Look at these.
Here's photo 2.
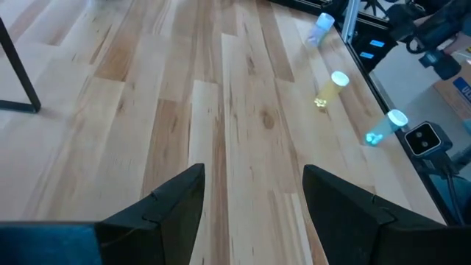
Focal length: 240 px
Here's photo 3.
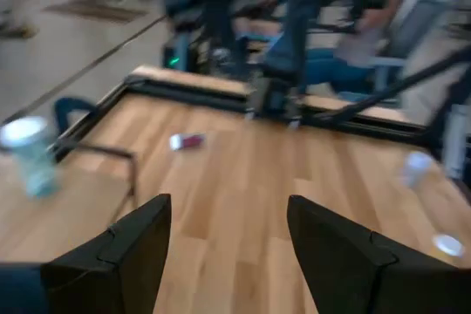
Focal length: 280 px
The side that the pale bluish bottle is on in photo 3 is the left.
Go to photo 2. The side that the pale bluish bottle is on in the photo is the right.
